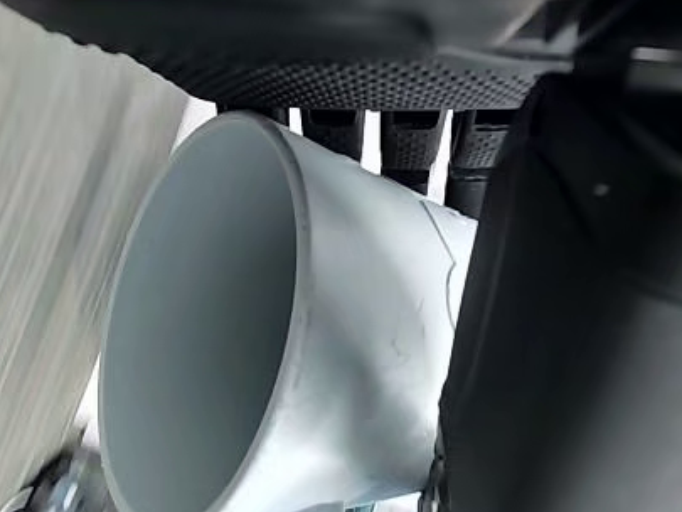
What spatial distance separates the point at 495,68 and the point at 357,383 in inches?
1.96

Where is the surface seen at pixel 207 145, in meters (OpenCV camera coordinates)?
(-0.027, -0.022, 0.103)

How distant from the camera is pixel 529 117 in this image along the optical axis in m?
0.048

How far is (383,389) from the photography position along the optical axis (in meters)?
0.080

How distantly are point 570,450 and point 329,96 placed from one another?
0.222ft

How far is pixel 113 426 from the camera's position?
0.353 feet

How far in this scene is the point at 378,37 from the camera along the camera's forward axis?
0.171 ft

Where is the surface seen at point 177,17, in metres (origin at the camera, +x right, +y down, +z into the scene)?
(-0.017, -0.024, 0.053)

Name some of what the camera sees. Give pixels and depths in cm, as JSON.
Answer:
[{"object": "white cylindrical cup", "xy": [310, 349], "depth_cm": 7.1}]

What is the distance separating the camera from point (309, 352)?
0.234 ft

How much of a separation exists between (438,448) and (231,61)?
0.065 meters

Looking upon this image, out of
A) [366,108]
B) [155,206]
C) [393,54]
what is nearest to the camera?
[393,54]

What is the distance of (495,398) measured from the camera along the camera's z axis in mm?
53

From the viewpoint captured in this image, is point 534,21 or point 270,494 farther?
point 270,494

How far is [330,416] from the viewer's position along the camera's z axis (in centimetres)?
7.7

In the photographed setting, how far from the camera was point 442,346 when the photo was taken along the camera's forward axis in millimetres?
90

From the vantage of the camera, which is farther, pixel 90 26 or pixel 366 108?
pixel 366 108
